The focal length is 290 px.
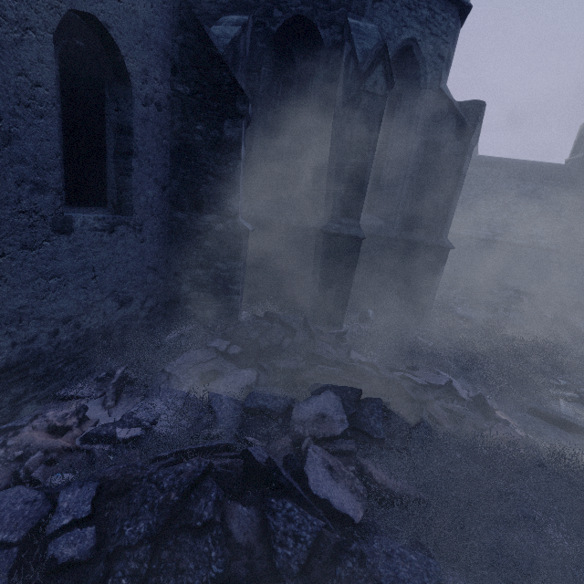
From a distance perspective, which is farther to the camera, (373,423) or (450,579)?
(373,423)

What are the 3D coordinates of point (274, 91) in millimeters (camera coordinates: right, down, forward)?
(-399, -4488, 6543)

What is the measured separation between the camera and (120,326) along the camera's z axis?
4211 millimetres

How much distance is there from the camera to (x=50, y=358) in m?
3.26

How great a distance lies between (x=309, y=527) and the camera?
1717mm

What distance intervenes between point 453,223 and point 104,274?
20.7m

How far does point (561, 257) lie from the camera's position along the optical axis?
58.7 feet

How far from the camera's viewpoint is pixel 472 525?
7.59ft

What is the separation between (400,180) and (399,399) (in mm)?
5664

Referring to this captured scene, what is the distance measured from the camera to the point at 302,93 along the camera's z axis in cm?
648

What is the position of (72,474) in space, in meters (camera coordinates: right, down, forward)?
(-1.69, 1.40, 2.25)

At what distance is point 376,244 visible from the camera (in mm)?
7246

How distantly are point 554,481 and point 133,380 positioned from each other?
4.66 m

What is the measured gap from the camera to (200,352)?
3.98 m

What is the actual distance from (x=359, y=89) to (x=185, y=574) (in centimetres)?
612

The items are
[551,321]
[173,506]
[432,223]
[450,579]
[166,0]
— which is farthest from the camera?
[551,321]

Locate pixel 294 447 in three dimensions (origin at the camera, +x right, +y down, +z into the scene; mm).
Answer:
(22, 1520, 2854)

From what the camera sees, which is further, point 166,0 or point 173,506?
point 166,0

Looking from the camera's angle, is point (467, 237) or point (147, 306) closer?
point (147, 306)

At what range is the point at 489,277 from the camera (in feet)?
62.3

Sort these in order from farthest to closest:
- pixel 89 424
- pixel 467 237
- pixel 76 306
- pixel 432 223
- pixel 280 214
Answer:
pixel 467 237, pixel 432 223, pixel 280 214, pixel 76 306, pixel 89 424

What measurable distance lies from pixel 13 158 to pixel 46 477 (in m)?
2.72

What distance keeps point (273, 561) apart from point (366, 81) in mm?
6044
